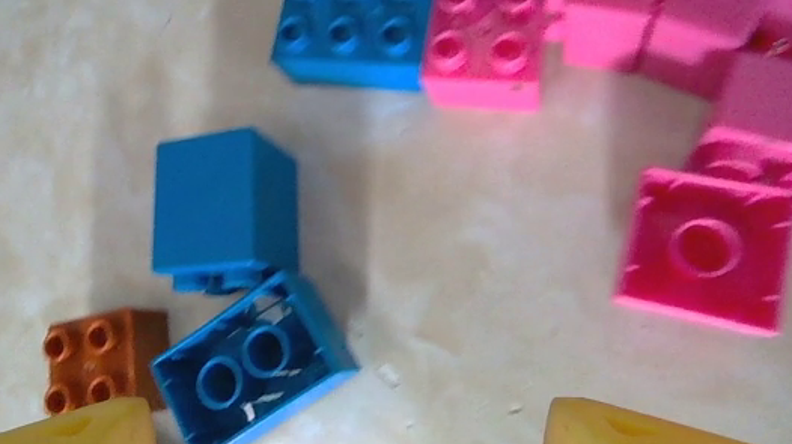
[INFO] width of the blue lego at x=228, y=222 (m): 0.04
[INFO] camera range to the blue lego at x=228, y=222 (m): 0.16
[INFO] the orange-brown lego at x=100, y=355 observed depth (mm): 177
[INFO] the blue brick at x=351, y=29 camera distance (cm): 17
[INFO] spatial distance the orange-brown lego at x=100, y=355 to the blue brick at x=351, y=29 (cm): 12
